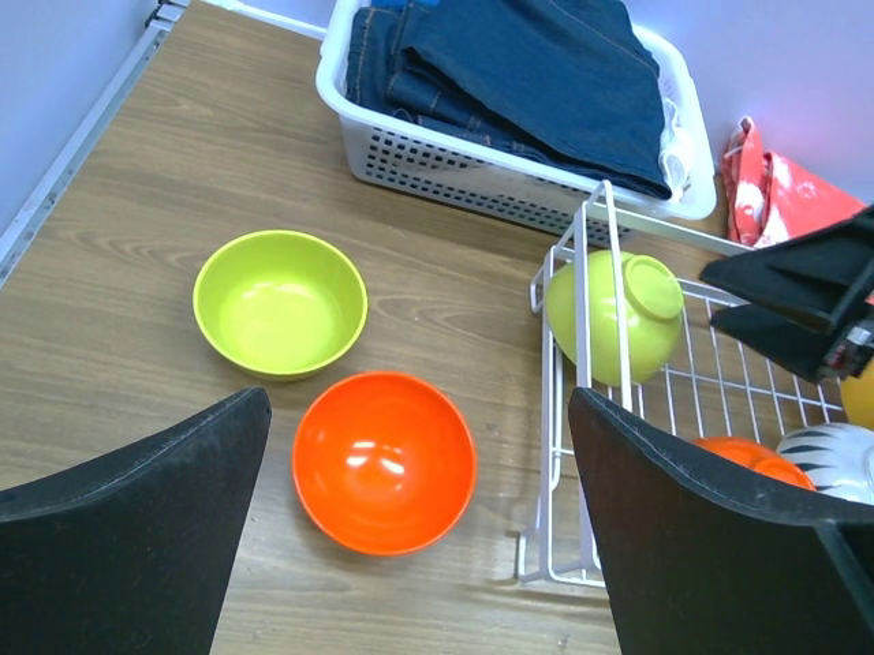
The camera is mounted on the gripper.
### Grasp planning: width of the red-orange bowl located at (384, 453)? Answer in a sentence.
It's about 11.2cm across.

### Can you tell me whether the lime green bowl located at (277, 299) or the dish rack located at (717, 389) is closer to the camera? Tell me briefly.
The lime green bowl, it seems.

